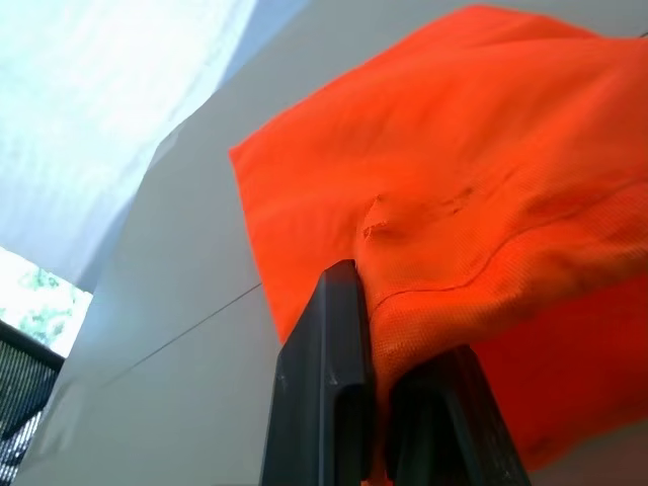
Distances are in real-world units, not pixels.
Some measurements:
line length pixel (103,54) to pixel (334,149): 71.2 centimeters
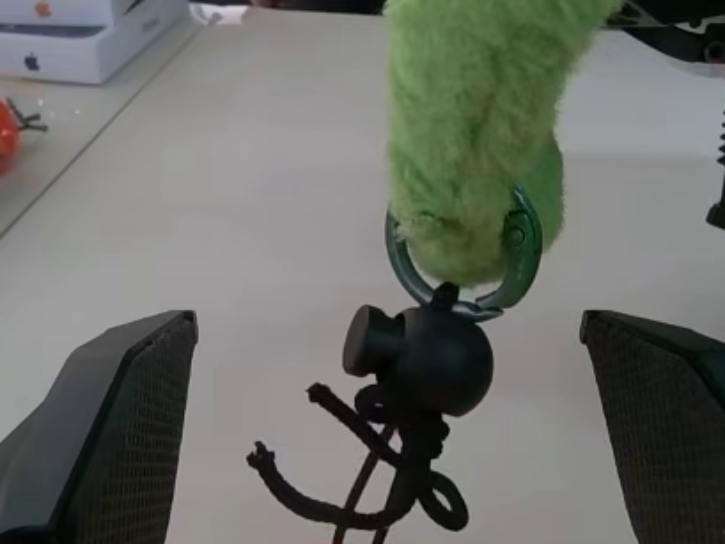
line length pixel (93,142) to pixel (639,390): 38.5 centimeters
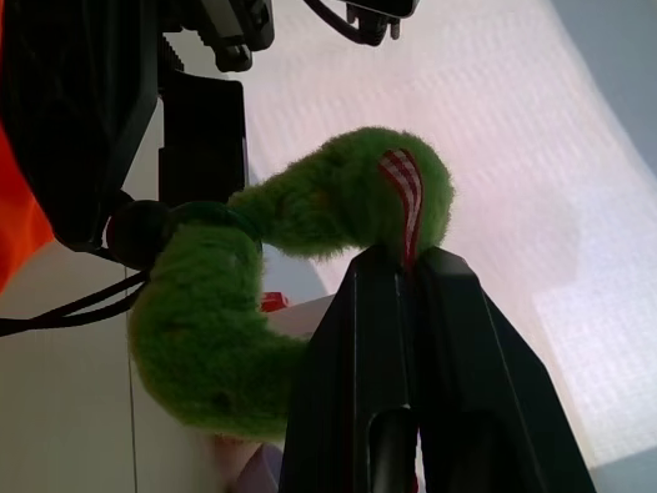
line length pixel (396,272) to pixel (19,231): 21.8 centimeters
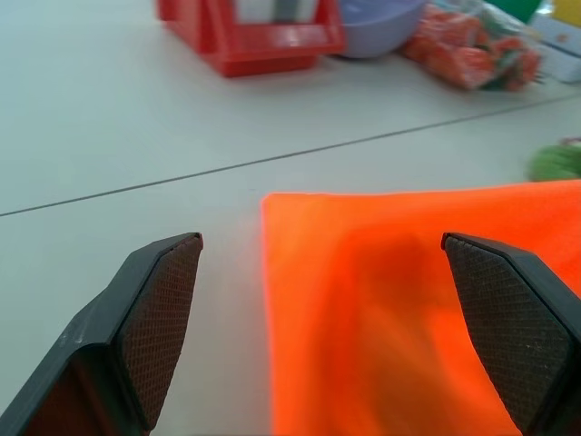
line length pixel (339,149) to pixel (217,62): 14.1 centimeters
